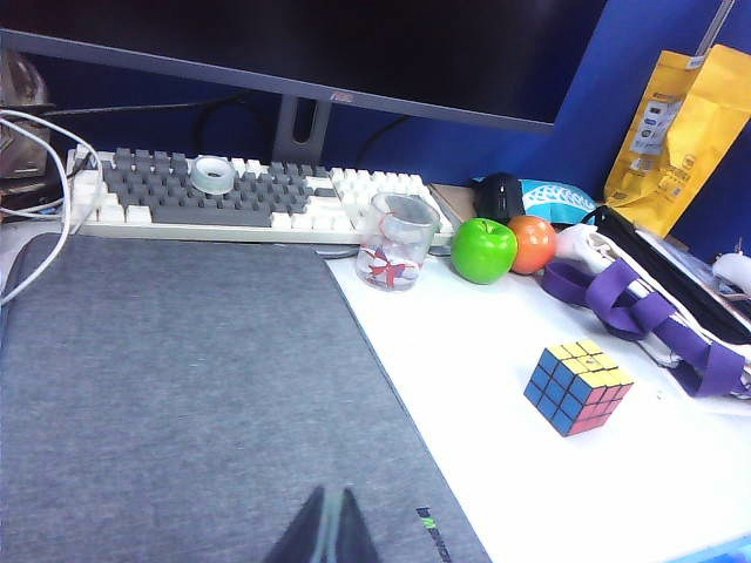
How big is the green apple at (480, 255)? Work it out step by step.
Real size ~ 7.8 cm
Edges: (470, 281), (494, 222)
Size in the image = sqrt((494 - 470)**2 + (281 - 222)**2) = 64 px
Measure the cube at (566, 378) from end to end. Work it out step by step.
Real size ~ 8.0 cm
Edges: (541, 356), (608, 416)
Size in the image = sqrt((608 - 541)**2 + (416 - 356)**2) = 90 px
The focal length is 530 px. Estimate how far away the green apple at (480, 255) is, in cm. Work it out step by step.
Depth = focal length * real size / size in the image = 530 * 7.8 / 64 = 64.6 cm
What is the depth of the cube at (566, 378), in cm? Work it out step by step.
Depth = focal length * real size / size in the image = 530 * 8.0 / 90 = 47.1 cm
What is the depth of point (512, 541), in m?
0.366
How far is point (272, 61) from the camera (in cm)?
53.0
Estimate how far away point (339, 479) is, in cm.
34.3
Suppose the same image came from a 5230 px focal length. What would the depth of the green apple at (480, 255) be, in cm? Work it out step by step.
Depth = focal length * real size / size in the image = 5230 * 7.8 / 64 = 637.4 cm
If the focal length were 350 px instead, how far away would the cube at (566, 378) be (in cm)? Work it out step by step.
Depth = focal length * real size / size in the image = 350 * 8.0 / 90 = 31.1 cm
